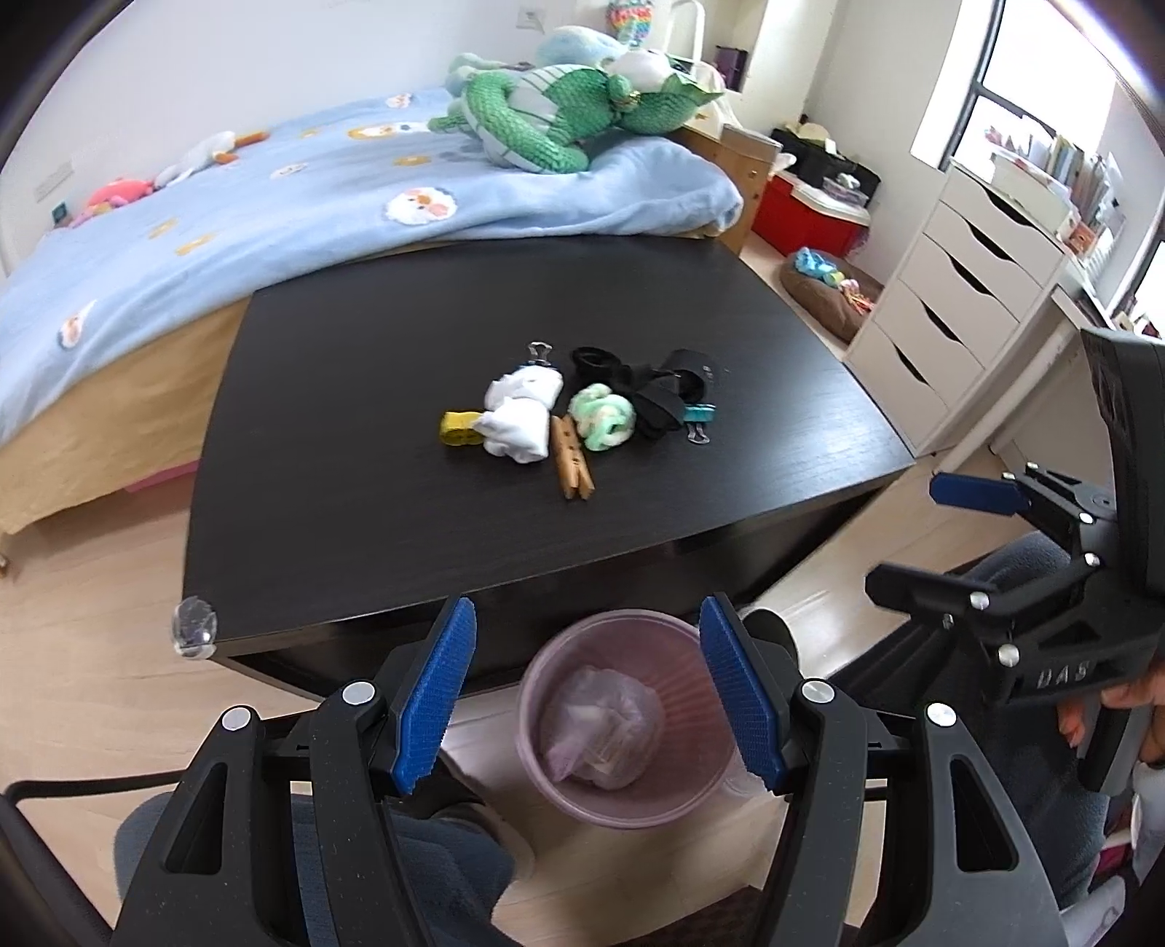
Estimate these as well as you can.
Compute the depth of the round pink plastic wastebasket seen at 649,645 in camera coordinates.
Around 468 mm
Compute the depth of the green scrunchie seen at 604,416 in camera coordinates.
Around 271 mm
Compute the depth of the green plush toy seen at 531,119 in camera coordinates.
Around 435 mm
Compute the depth of the blue blanket seen at 349,182 in camera coordinates.
Around 488 mm
